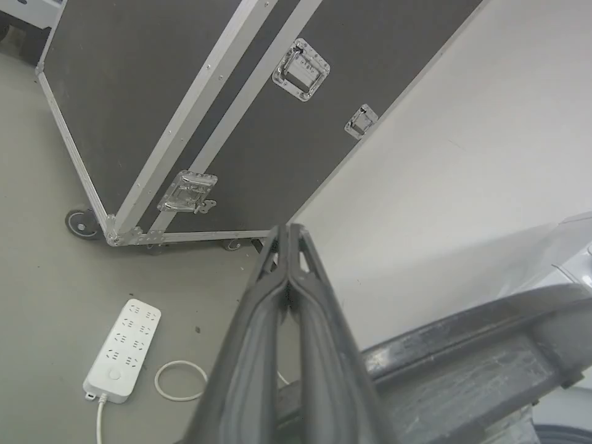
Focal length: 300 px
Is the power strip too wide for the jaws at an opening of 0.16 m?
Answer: no
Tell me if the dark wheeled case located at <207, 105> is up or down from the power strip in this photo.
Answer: up
